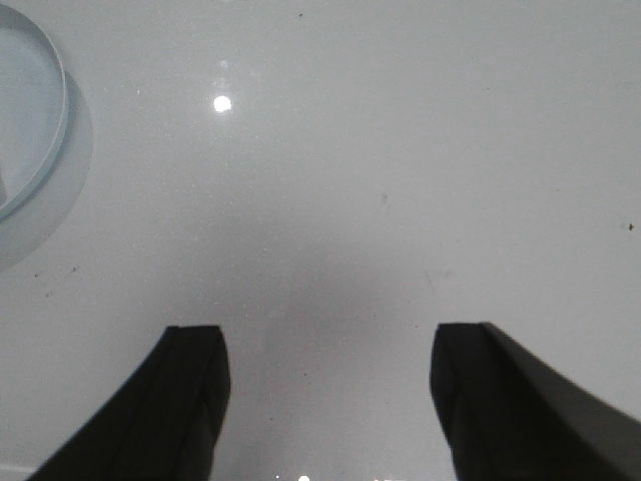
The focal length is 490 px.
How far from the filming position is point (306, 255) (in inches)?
12.22

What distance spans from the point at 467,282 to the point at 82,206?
0.25 metres

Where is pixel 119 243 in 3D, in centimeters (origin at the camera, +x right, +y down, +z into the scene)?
(-12.5, 0.9, 31.4)

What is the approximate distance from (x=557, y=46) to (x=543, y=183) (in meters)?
0.11

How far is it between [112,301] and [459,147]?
0.794 ft

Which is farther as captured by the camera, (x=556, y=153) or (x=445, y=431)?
(x=556, y=153)

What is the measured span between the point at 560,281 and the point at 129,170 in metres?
0.28

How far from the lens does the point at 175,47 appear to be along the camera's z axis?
0.35 m

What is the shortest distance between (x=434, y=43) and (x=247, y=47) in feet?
0.43

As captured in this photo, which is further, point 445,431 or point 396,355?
point 396,355

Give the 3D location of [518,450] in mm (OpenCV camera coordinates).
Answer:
(30, 34, 76)

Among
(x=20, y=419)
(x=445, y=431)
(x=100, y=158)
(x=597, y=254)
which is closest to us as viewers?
(x=445, y=431)

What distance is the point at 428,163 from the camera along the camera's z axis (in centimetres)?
32.6

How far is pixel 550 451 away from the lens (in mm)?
73

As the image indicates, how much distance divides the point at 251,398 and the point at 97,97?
0.749 ft

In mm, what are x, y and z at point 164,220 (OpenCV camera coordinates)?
(-98, -5, 318)

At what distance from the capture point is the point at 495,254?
0.31 m

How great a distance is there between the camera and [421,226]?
0.31m

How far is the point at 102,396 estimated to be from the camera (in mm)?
288

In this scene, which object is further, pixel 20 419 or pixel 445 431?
pixel 20 419

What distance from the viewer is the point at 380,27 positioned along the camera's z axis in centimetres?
35.7

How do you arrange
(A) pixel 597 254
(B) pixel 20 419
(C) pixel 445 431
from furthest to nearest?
(A) pixel 597 254 > (B) pixel 20 419 > (C) pixel 445 431

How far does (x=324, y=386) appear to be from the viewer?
28.8 centimetres
